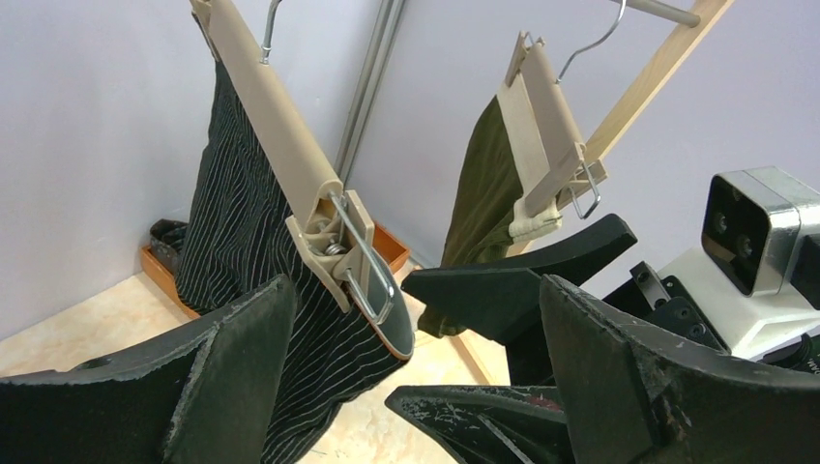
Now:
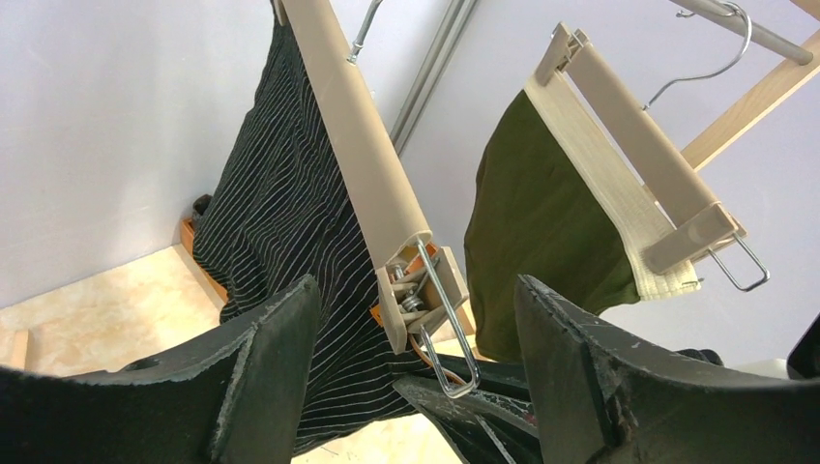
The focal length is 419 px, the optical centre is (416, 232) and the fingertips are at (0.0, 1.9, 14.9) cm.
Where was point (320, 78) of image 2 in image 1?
[243, 87]
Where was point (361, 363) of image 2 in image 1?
[322, 346]
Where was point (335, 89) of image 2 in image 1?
[254, 92]
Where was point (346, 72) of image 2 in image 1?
[261, 73]
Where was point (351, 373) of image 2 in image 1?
[315, 359]
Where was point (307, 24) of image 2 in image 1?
[228, 44]
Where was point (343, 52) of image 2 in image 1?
[256, 56]
